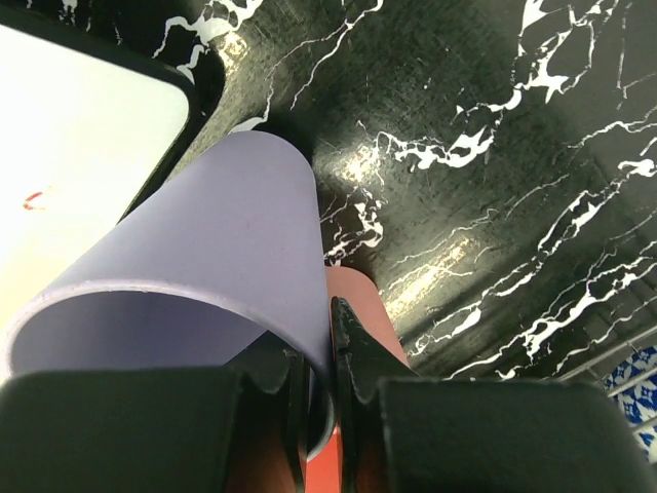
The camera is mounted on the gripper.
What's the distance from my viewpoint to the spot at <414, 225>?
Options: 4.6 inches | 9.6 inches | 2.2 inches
9.6 inches
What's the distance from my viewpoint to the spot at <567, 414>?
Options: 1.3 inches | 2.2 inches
1.3 inches
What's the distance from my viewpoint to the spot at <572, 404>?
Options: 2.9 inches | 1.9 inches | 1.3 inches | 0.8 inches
1.3 inches
